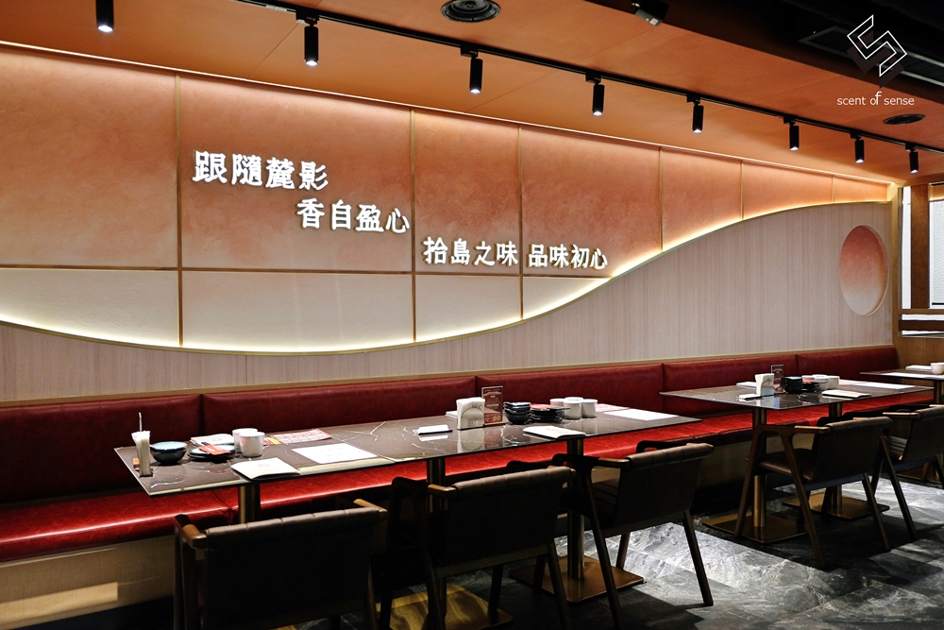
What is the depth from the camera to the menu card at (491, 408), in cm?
313.5
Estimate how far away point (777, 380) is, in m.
4.131
